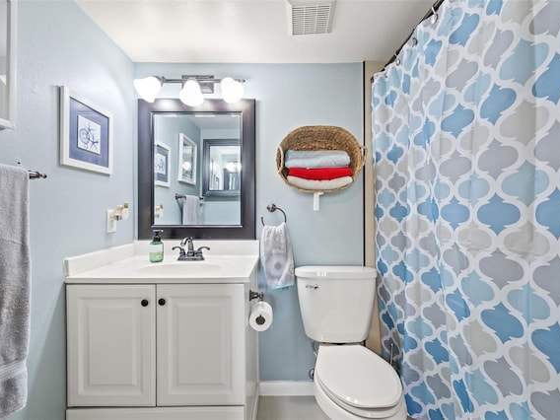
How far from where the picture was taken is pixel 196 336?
1.15m

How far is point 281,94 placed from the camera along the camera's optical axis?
176cm

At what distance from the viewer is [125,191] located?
167cm

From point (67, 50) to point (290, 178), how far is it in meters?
1.21

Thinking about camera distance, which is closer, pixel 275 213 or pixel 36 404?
pixel 36 404

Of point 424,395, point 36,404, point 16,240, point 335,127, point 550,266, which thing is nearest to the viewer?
point 550,266

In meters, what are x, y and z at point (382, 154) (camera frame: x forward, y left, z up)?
(1.64, -0.62, 0.34)

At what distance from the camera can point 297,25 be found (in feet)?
4.53

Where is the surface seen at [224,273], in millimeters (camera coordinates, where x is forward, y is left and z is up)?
(1241, 252, -289)

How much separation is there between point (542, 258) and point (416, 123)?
81cm

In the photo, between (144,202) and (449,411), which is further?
(144,202)

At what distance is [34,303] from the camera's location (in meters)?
1.02

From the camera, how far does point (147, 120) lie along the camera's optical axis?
5.80ft

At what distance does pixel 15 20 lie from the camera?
0.92 meters

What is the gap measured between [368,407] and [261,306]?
0.59 metres

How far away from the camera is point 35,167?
103 cm

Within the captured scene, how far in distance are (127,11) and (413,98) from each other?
144cm

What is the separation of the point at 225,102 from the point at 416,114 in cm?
112

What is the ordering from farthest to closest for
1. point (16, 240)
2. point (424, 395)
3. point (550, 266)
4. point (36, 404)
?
point (424, 395), point (36, 404), point (16, 240), point (550, 266)

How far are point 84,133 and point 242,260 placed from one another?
100 cm

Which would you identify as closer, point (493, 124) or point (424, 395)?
point (493, 124)

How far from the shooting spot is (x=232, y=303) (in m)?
1.16

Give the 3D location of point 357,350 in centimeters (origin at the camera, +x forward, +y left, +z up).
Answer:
(142, -40, -73)
